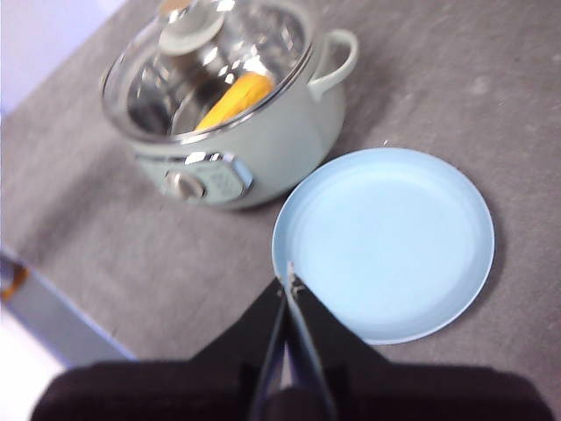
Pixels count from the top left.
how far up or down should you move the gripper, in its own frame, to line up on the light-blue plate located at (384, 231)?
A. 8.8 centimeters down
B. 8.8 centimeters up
A
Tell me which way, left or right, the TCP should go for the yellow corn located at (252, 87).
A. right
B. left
B
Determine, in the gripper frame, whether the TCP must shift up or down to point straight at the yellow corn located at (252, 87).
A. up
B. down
A
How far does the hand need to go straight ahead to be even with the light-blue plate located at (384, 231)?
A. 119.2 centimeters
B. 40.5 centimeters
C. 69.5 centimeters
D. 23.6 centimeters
D
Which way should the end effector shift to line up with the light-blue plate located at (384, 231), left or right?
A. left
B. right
B
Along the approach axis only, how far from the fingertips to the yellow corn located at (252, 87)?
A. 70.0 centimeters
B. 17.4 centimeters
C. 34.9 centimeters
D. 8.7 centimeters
C
